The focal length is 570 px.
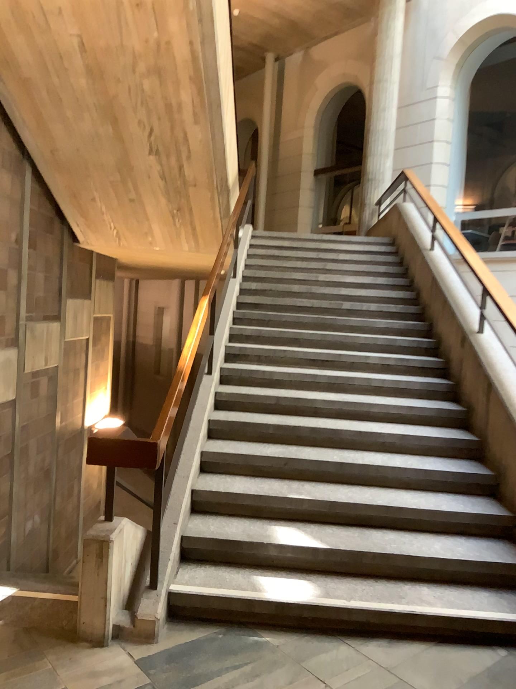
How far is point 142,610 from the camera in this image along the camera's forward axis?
2.81 meters

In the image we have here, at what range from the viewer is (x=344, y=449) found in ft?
13.0

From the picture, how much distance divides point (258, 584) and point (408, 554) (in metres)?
0.87

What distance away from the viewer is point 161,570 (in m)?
2.98

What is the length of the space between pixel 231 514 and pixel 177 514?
37 cm

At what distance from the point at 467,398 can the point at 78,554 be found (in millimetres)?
3007

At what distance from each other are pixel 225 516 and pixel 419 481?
1.29 meters

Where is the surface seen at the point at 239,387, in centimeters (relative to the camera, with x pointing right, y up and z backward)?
(-14, -40, -454)

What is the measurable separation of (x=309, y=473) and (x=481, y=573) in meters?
1.15

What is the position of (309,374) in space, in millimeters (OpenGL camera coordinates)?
(431, -307, -4754)

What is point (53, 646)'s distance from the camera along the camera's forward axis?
8.48 feet

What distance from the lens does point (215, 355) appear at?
4211mm

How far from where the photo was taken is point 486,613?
2801mm

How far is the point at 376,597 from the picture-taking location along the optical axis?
2.91 metres

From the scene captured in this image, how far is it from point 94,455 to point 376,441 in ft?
7.03

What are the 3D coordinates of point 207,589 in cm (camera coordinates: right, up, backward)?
(-25, -127, -288)

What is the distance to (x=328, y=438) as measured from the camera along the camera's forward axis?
13.3 feet

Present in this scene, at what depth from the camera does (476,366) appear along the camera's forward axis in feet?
13.9
